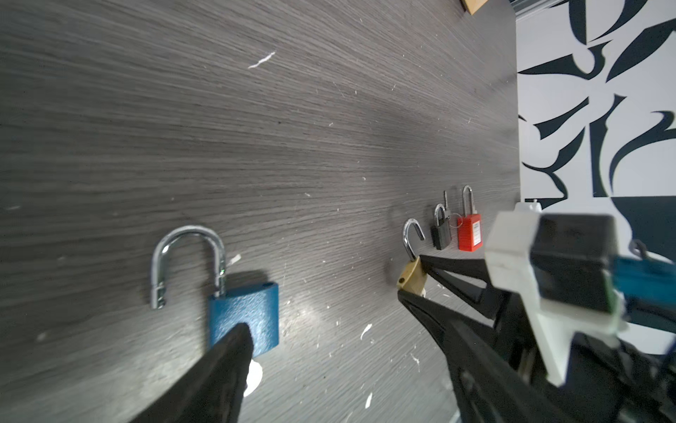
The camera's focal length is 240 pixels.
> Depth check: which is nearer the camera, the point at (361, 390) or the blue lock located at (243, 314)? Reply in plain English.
When the point at (361, 390) and the blue lock located at (243, 314) are compared by distance to the camera, the closer is the blue lock located at (243, 314).
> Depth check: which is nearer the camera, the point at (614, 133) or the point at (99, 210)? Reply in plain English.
When the point at (614, 133) and the point at (99, 210) are compared by distance to the camera, the closer is the point at (99, 210).
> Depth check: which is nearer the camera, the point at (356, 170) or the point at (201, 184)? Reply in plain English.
When the point at (356, 170) and the point at (201, 184) are compared by distance to the camera, the closer is the point at (201, 184).
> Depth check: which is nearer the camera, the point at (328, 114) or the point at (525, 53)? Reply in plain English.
When the point at (328, 114) and the point at (525, 53) are compared by distance to the camera, the closer is the point at (328, 114).
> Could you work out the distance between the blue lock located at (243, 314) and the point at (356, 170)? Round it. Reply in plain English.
The segment joining the blue lock located at (243, 314) and the point at (356, 170) has a length of 13 centimetres.
